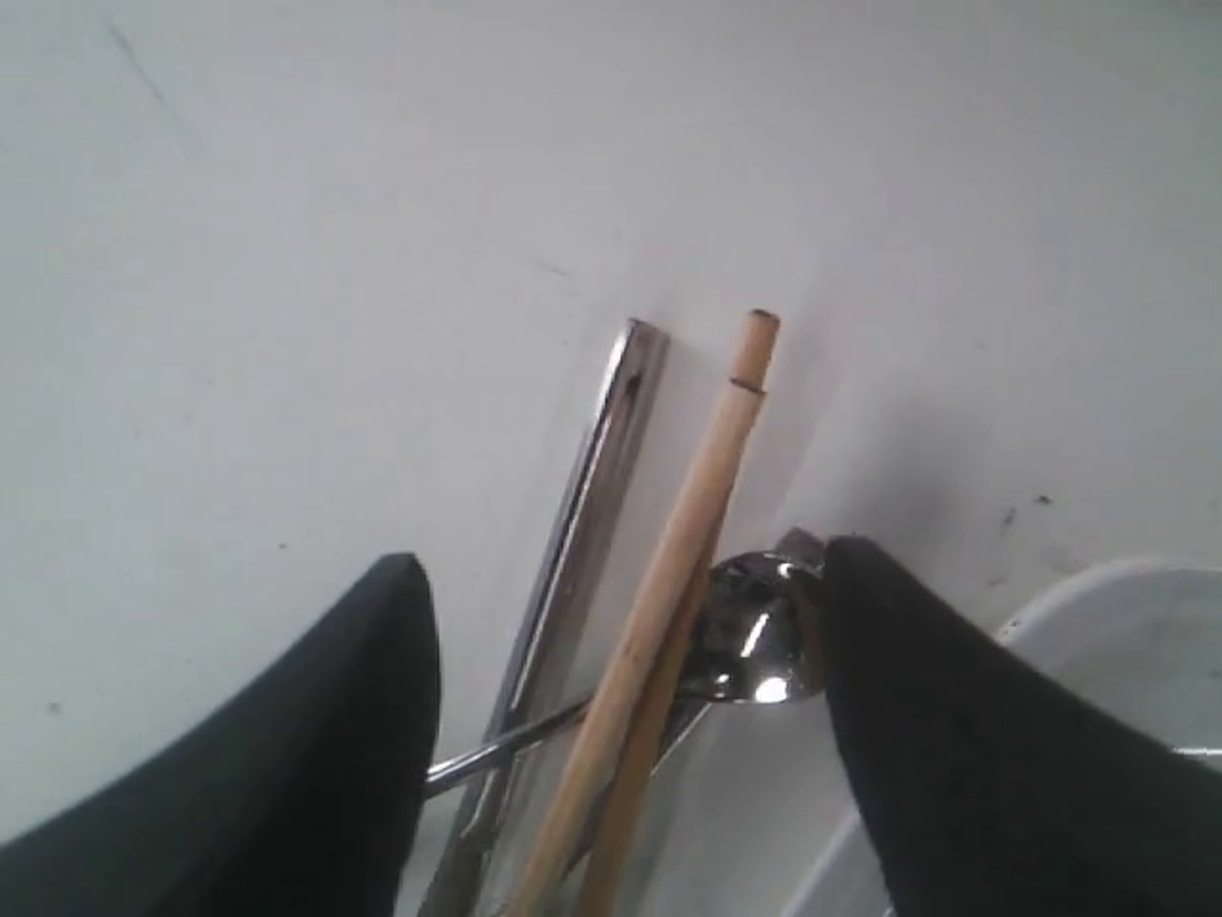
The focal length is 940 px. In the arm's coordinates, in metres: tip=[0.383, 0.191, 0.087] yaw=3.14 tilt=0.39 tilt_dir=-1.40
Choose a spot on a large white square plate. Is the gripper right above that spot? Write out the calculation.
Large white square plate: pixel (1117, 619)
Where the gripper would land: (625, 576)
Offset right in the picture ≈ 0.098 m
Offset up in the picture ≈ -0.005 m
Picture right, in the arm's axes = (cos(yaw), sin(yaw)) = (cos(3.14), sin(3.14)) = (-1.000, 0.002)
Picture up, in the arm's axes = (-sin(yaw), cos(yaw)) = (-0.002, -1.000)
Move = offset right × picture right + offset up × picture up = 0.098 × (-1.000, 0.002) + (-0.005) × (-0.002, -1.000) = (-0.098, 0.005) m
New position = tip + move = (0.383, 0.191) + (-0.098, 0.005) = (0.285, 0.196) m
Length of the move = √((-0.098)² + 0.005²) = 0.098 m
Lined up (within 0.02 m)? 0.098 ≥ 0.02, so no
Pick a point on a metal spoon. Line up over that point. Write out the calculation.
Metal spoon: pixel (758, 637)
Where the gripper would land: (625, 576)
Offset right in the picture ≈ 0.027 m
Offset up in the picture ≈ -0.009 m
Picture right, in the arm's axes = (cos(yaw), sin(yaw)) = (cos(3.14), sin(3.14)) = (-1.000, 0.002)
Picture up, in the arm's axes = (-sin(yaw), cos(yaw)) = (-0.002, -1.000)
Move = offset right × picture right + offset up × picture up = 0.027 × (-1.000, 0.002) + (-0.009) × (-0.002, -1.000) = (-0.027, 0.009) m
New position = tip + move = (0.383, 0.191) + (-0.027, 0.009) = (0.356, 0.200) m
Length of the move = √((-0.027)² + 0.009²) = 0.028 m
Lined up already (within 0.02 m)? 0.028 ≥ 0.02, so no
